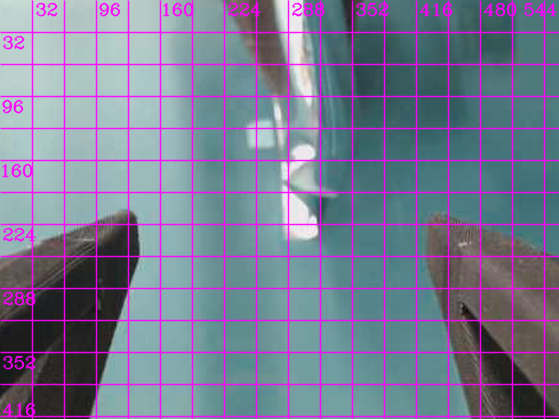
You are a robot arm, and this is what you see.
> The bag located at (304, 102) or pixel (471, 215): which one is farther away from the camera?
pixel (471, 215)
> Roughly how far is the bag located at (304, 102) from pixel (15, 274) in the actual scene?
0.172 m
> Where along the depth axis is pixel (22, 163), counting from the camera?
0.388 m
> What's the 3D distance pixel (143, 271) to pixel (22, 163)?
0.077 m
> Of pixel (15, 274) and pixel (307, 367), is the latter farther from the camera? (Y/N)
Y
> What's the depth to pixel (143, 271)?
0.380 m
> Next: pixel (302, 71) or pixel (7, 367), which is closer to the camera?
pixel (7, 367)
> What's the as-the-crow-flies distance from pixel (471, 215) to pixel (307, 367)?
0.104 m
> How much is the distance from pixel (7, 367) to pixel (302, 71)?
0.188 m
